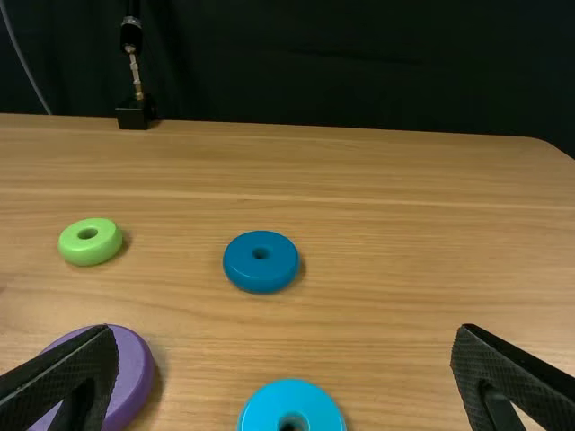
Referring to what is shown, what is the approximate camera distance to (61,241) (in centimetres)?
31.1

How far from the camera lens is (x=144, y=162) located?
1.559ft

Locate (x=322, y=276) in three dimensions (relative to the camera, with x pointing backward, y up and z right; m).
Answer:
(-0.318, -0.054, 0.037)

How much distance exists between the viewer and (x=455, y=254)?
35.0cm

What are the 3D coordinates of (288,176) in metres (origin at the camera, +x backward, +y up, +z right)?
(-0.462, 0.054, 0.009)

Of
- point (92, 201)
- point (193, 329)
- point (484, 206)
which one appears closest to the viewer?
point (193, 329)

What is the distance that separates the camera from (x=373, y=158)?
1.691 feet

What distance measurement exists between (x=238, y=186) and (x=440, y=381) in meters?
0.299

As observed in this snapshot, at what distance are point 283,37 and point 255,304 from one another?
0.515 metres

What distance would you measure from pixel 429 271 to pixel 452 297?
33 millimetres

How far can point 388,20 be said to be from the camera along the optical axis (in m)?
0.593

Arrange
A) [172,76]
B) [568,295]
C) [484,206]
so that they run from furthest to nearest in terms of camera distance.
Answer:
[172,76] → [484,206] → [568,295]

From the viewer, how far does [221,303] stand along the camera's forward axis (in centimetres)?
28.7

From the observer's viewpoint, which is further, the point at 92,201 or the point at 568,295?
the point at 92,201

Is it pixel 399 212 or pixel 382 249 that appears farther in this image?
pixel 399 212

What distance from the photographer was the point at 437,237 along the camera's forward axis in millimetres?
371

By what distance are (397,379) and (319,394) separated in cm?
6.7

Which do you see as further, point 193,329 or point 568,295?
point 568,295

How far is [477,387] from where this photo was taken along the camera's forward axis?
0.082 metres

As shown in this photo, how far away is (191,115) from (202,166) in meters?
0.282

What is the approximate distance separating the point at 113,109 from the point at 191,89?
0.174m

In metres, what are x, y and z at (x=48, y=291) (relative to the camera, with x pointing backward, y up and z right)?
(-0.289, -0.062, -0.195)

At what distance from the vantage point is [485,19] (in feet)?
1.913
